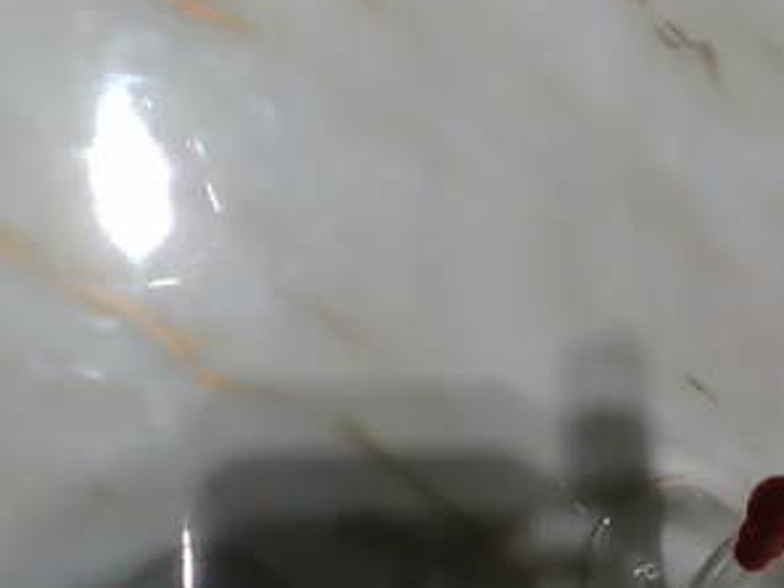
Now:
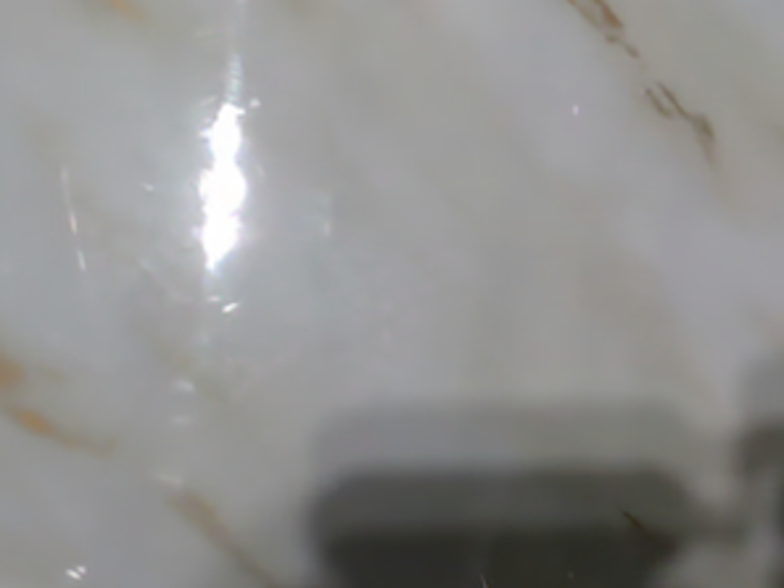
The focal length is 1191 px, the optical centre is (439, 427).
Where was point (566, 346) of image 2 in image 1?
[623, 251]
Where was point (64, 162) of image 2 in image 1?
[200, 160]
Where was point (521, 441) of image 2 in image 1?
[599, 334]
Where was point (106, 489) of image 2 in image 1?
[275, 426]
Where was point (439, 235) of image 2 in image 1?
[510, 175]
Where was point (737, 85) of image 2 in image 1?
[728, 15]
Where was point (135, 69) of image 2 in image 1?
[246, 74]
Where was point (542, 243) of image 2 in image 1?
[592, 169]
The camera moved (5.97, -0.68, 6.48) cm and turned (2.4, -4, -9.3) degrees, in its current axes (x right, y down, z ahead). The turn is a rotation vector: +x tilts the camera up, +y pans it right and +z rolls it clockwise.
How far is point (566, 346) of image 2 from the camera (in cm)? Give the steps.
Match in image 1: (623, 251)
Lens distortion: small
Without the rotation = (623, 251) rotated by (-2.4, 4, 9.3) degrees = (730, 338)
Disparity in x = 730 - 566 = 164 px
Pixels from centre = 730 - 439 = 291 px
Depth = (focal length × move right - pixels from centre × move ahead) / disparity = (1191 × 5.97 - 291 × 6.48) / 164 = (7110.27 - 1885.68) / 164 = 5224.59 / 164 = 31.9 cm
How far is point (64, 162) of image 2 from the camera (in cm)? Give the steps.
Match in image 1: (200, 160)
Lens distortion: small
Without the rotation = (200, 160) rotated by (-2.4, 4, 9.3) degrees = (328, 187)
Disparity in x = 328 - 64 = 264 px
Pixels from centre = 328 - 439 = -111 px
Depth = (focal length × move right - pixels from centre × move ahead) / disparity = (1191 × 5.97 - (-111) × 6.48) / 264 = (7110.27 - (-719.28)) / 264 = 7829.55 / 264 = 29.7 cm
